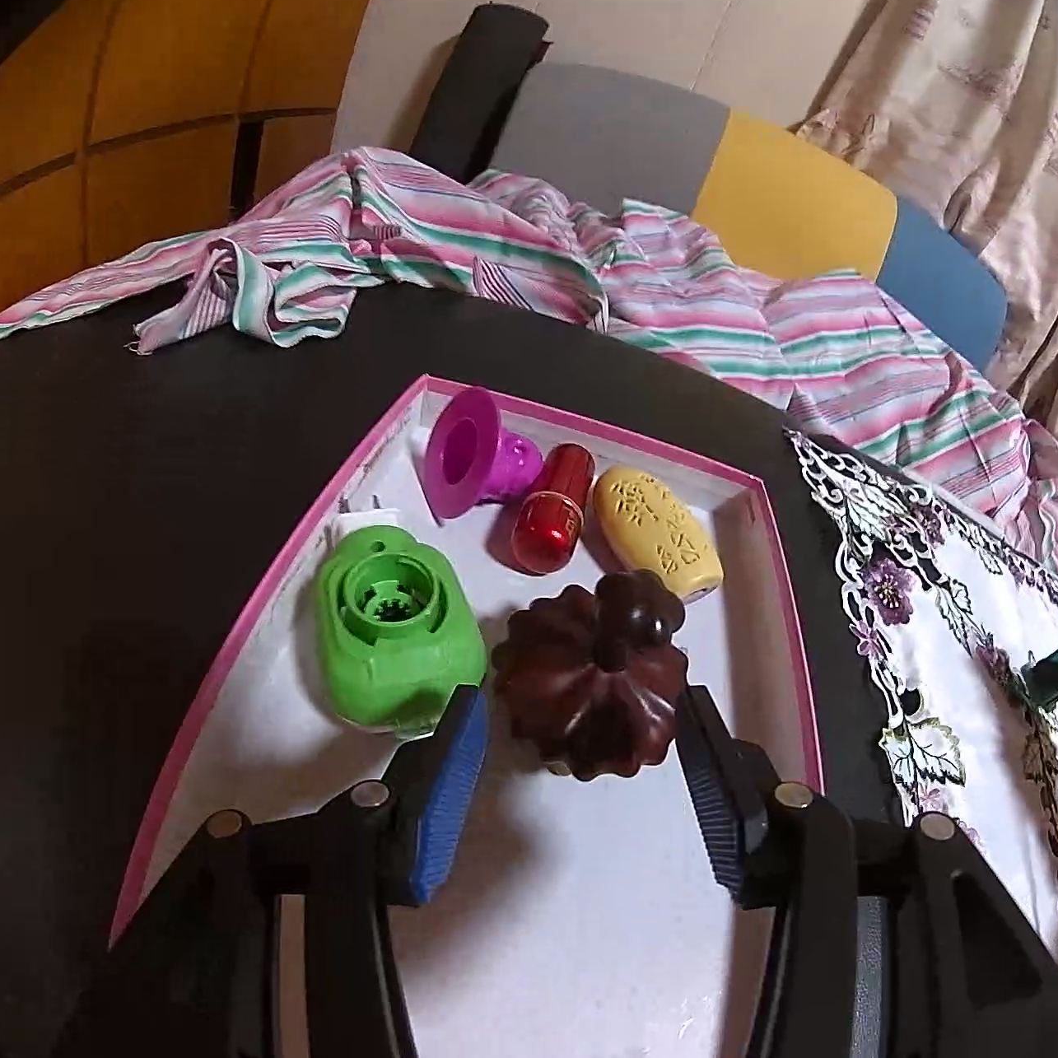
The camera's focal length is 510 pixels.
<question>How wide should I open the fingers to get around the red capsule @ (554, 519), in m? Digits only.</question>
<answer>0.025</answer>
<question>Give the 3D distance separating the chair @ (756, 177) and the pink-rimmed white tray @ (780, 580). In m, please. Digits only.</question>
<answer>0.851</answer>
<question>depth from camera for the red capsule @ (554, 519)
In m, please. Digits only.</question>
<answer>0.194</answer>
<question>closer to camera: the pink-rimmed white tray @ (780, 580) or the chair @ (756, 177)?</question>
<answer>pink-rimmed white tray</answer>
